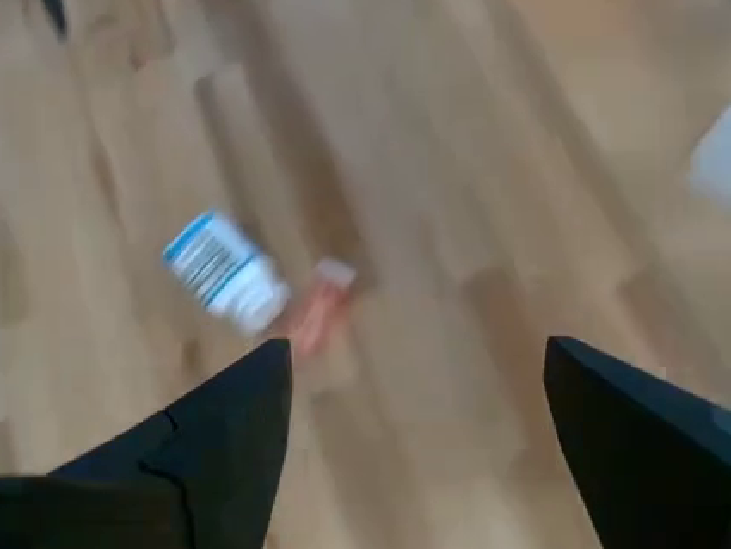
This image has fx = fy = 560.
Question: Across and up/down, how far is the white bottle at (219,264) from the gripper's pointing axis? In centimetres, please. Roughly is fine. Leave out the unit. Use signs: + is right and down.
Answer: -12, 8

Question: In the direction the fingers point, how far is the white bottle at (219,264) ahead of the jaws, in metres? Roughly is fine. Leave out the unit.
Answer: 0.26

